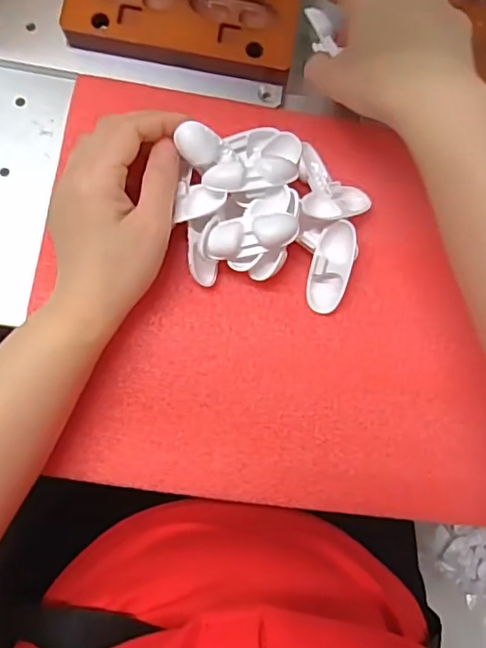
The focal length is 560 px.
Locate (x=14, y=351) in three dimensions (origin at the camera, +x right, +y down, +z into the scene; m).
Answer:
(-0.122, 0.015, 0.311)

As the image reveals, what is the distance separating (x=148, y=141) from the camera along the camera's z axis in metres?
0.328

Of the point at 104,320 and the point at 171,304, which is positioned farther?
the point at 171,304

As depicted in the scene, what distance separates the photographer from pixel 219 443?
0.359 meters

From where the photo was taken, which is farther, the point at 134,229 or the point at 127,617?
the point at 127,617

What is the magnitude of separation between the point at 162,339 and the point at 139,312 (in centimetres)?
2.3

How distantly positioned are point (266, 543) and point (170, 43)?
35.0cm

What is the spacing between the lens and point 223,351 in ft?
1.170

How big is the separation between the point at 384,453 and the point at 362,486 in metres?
0.026

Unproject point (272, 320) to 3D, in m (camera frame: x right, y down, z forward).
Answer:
(0.019, -0.002, 0.359)

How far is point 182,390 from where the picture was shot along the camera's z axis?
1.171ft

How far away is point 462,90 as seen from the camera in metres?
0.262

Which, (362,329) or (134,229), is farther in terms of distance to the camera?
(362,329)

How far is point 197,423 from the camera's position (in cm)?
35.8

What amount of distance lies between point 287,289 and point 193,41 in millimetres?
175

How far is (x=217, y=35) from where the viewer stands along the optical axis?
1.205ft

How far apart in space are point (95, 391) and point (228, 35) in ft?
0.815

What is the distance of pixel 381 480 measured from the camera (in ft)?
1.179

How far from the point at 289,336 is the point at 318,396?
0.140 feet

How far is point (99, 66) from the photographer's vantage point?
373mm

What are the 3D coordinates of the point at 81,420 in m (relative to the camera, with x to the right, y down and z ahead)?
(-0.101, 0.061, 0.362)
